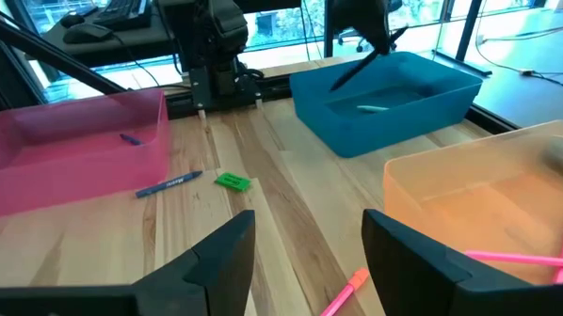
In this wrist-cam shot, is the pink stick at 339,301 on the left or the right side of the fingers?
A: right
B: left
A
How far does the hand need to go straight ahead to be even with the pink stick at 339,301?
A: 67 millimeters
B: 111 millimeters
B
